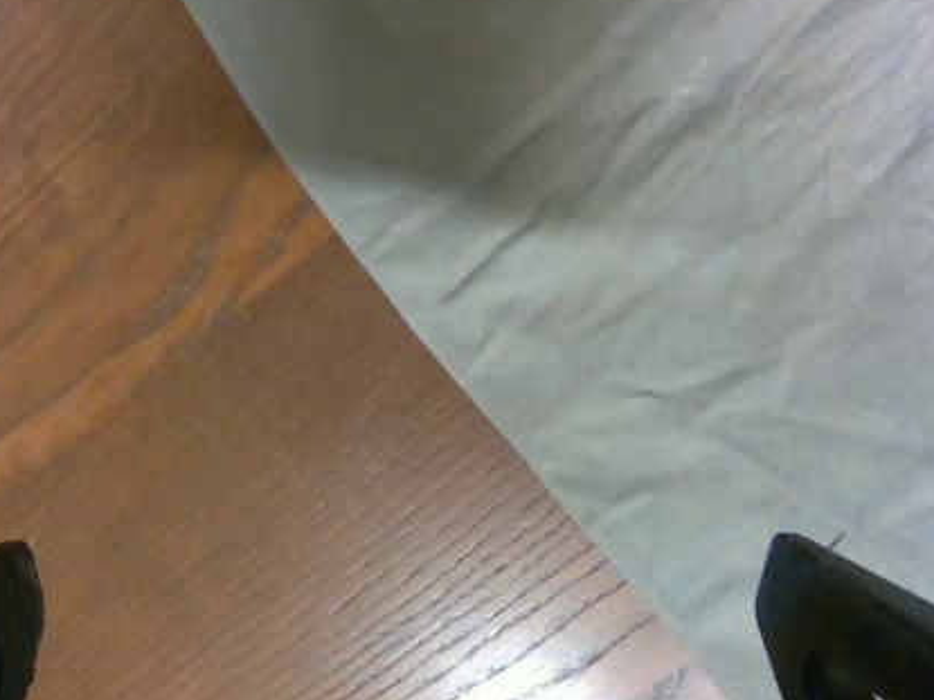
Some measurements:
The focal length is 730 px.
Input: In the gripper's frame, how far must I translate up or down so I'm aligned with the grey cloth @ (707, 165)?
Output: Up: 28 mm.
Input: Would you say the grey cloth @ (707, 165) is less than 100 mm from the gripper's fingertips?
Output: No.
